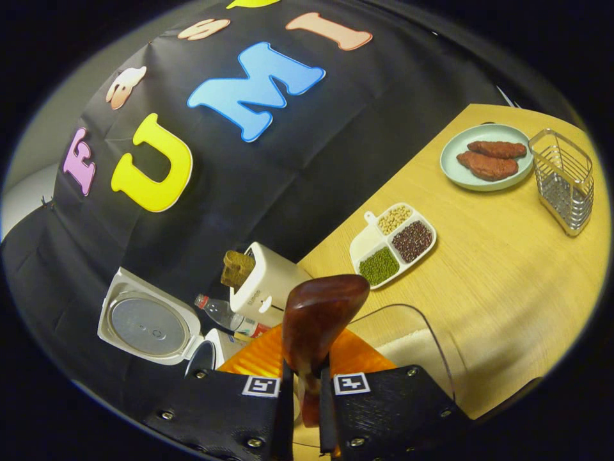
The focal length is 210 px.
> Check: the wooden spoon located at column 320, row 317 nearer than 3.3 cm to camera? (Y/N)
N
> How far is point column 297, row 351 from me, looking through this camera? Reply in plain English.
That's 7.7 cm.
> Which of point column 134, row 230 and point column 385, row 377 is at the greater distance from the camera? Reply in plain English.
That's point column 134, row 230.
